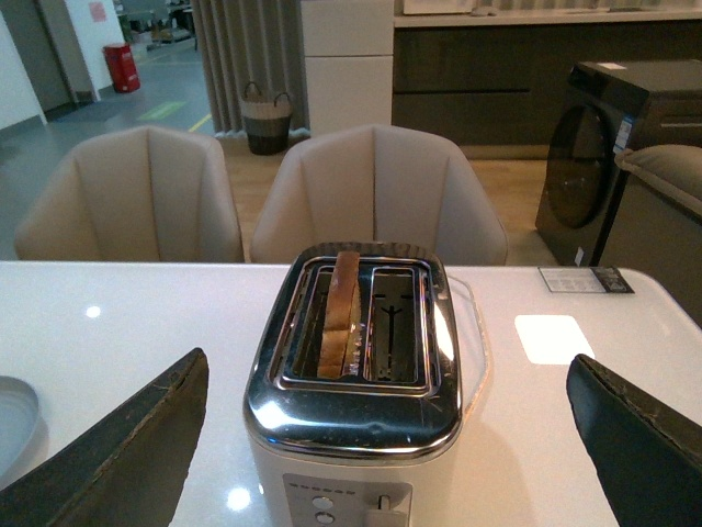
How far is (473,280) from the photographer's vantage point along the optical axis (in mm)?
738

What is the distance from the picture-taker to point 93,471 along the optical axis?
0.064 metres

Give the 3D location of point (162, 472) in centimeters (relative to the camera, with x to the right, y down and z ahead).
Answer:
(-3.5, 3.8, 8.0)

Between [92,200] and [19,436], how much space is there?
0.607 metres

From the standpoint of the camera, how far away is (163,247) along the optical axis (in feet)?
3.275

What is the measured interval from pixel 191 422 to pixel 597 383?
0.084 m

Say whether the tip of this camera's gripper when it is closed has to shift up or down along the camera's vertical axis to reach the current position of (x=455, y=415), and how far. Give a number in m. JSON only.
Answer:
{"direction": "down", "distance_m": 0.074}

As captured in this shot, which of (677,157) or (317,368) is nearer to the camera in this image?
(317,368)

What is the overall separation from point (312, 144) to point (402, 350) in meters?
0.609

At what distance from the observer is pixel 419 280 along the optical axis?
41.5cm

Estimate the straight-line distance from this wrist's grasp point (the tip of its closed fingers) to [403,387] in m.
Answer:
0.214

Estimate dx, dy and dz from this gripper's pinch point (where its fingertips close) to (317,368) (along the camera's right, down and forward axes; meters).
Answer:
(-0.034, 0.056, 0.244)

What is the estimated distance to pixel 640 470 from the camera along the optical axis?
0.257ft

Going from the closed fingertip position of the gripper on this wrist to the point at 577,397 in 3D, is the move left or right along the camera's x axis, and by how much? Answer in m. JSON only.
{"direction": "right", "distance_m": 0.043}

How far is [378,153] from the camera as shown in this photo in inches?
36.52

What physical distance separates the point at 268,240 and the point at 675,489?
78.5 centimetres

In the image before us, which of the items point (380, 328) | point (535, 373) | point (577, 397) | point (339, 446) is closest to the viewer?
point (577, 397)

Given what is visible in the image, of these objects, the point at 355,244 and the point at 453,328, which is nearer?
the point at 453,328

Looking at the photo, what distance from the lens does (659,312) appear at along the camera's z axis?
663 mm

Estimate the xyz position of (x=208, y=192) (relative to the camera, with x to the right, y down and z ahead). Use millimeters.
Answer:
(-292, -156, 897)

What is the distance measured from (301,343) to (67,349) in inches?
17.71

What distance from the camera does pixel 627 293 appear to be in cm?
70.1

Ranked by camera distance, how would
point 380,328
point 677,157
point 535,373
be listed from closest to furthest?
point 380,328
point 535,373
point 677,157

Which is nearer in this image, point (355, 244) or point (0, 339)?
point (355, 244)

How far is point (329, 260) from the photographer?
0.439 metres

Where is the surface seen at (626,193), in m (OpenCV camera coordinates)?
(1.022, -0.276, 1.603)

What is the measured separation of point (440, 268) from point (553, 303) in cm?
34.7
